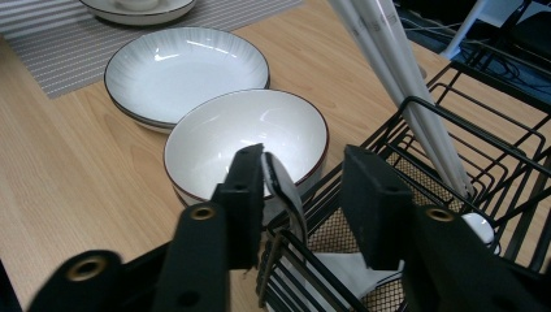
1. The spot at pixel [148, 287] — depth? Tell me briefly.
The camera sees the spot at pixel [148, 287] at a depth of 6.5cm.
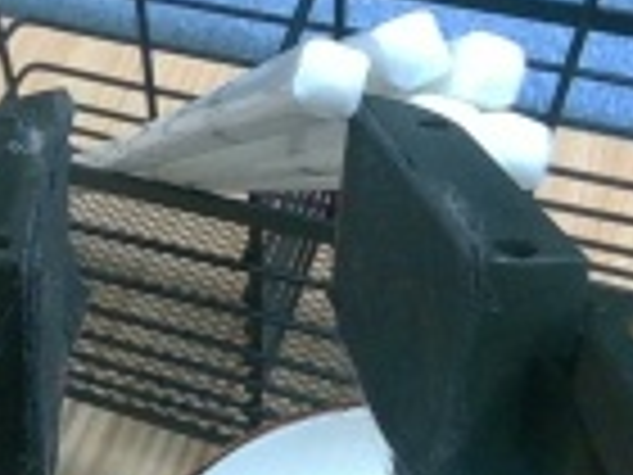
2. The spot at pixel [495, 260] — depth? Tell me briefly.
The camera sees the spot at pixel [495, 260] at a depth of 7.8cm.
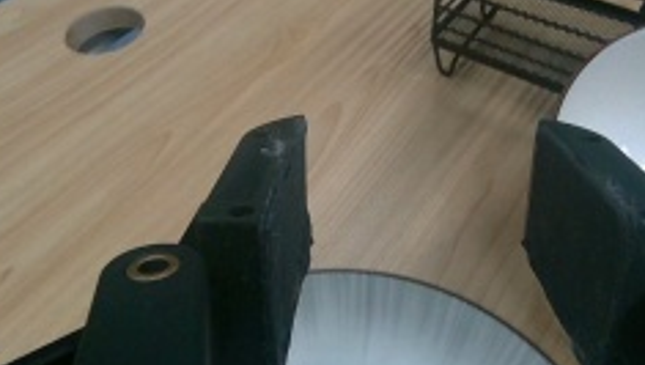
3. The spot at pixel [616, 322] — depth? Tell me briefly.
The camera sees the spot at pixel [616, 322] at a depth of 7.3cm.
